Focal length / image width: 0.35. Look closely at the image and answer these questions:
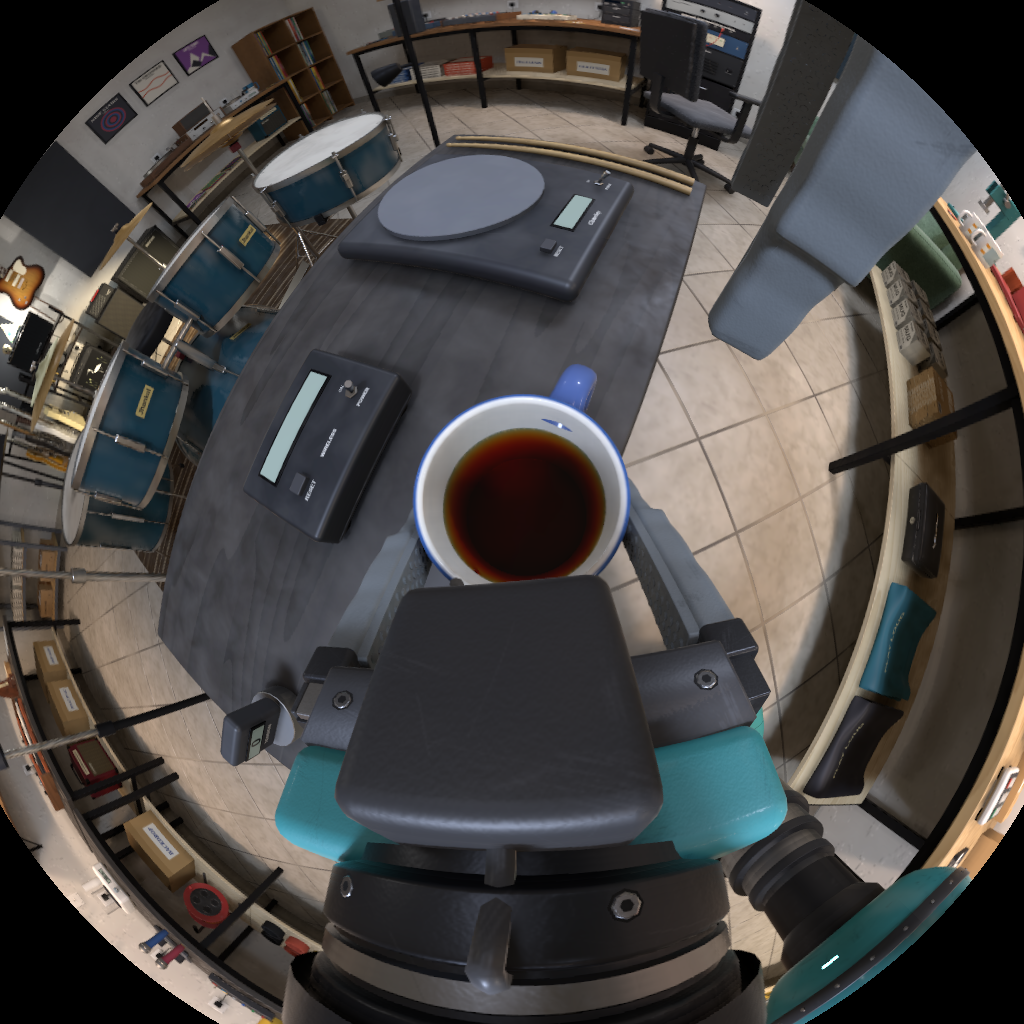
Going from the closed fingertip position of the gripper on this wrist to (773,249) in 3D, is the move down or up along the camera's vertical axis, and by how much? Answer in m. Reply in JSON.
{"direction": "up", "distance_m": 0.041}

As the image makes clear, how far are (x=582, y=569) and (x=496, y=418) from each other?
2.74 inches

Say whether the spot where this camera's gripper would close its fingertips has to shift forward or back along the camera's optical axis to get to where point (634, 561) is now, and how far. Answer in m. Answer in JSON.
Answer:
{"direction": "back", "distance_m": 0.047}

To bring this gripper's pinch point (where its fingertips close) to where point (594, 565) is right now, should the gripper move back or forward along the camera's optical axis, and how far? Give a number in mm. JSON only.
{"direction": "back", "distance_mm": 47}

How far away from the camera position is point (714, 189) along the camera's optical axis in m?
1.12

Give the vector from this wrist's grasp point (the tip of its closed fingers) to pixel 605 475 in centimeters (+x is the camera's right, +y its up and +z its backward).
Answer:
(3.2, 0.9, 2.7)

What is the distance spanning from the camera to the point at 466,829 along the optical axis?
2.2 cm

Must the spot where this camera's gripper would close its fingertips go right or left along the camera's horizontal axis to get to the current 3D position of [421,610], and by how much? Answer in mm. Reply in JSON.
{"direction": "left", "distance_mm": 18}

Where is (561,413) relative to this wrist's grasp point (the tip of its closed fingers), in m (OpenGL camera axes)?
(0.013, 0.032, 0.037)

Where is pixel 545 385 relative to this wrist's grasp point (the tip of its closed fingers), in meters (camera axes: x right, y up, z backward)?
(0.023, 0.103, -0.124)

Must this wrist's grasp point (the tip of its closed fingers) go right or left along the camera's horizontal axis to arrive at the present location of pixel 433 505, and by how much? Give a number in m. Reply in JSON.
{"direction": "left", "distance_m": 0.038}

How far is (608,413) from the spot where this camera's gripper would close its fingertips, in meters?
0.16

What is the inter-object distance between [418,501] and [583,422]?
0.07 metres

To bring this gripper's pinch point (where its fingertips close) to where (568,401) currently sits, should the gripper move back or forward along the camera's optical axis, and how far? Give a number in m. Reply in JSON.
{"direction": "back", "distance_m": 0.029}

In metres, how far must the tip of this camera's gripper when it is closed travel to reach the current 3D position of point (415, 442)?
0.16

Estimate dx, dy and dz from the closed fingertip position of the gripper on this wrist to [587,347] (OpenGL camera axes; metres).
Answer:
(0.063, 0.143, -0.125)

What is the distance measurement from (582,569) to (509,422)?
0.07 meters

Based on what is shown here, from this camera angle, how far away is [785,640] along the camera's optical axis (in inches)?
34.08

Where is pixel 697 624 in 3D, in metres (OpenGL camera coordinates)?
(0.045, -0.027, -0.075)

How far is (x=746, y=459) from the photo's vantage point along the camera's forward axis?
3.120 feet
